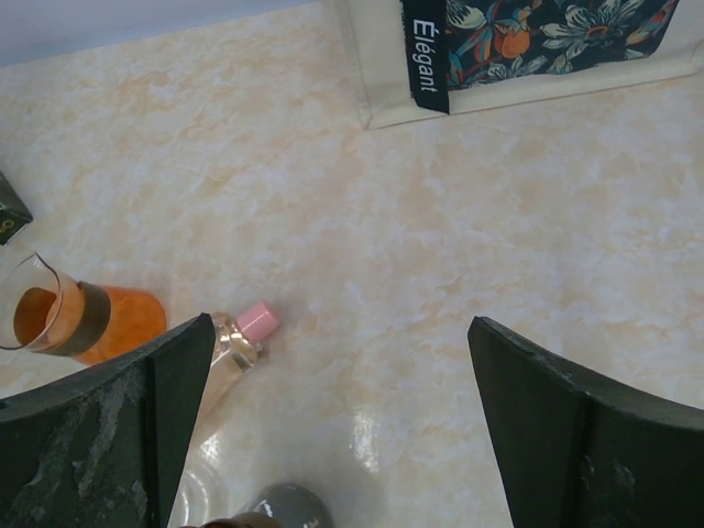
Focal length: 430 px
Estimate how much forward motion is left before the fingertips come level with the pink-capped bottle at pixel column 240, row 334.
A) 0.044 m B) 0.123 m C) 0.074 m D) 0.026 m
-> B
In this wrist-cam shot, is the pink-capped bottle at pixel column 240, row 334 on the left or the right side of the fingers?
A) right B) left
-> B
